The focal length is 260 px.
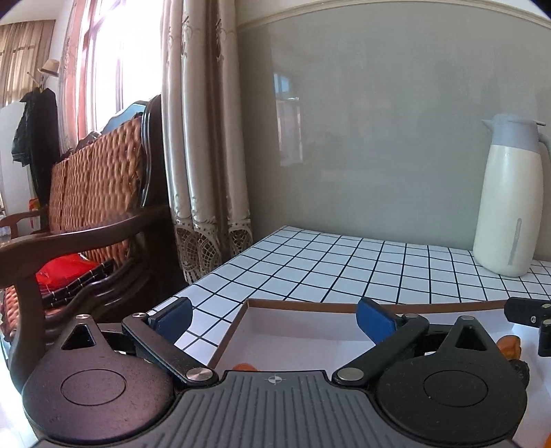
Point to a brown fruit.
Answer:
(510, 346)

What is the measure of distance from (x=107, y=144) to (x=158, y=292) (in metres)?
0.580

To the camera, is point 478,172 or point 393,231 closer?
point 478,172

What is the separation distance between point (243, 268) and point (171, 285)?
0.381 m

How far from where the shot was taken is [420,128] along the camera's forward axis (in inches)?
16.49

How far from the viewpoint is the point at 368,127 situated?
1.554 feet

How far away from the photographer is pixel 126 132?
667 millimetres

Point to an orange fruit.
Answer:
[245, 366]

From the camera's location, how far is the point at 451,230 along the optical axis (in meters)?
0.444

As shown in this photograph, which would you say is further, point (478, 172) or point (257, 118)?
point (257, 118)

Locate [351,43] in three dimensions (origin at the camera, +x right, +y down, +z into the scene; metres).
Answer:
(0.165, -0.420, 0.422)

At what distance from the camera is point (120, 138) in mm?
692

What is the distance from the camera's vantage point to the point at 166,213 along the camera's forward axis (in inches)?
25.47

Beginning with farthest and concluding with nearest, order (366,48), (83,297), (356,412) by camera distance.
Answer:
(83,297), (366,48), (356,412)

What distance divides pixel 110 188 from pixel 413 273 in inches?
34.50

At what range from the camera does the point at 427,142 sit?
0.421 meters

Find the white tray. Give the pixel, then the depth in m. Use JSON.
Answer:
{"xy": [302, 307], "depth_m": 0.244}

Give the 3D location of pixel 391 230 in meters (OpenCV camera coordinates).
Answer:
(0.248, -0.016, 0.513)

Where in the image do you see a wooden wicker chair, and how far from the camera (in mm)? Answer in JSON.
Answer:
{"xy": [96, 193], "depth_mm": 802}

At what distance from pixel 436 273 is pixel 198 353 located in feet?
1.211

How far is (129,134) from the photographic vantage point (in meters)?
0.659
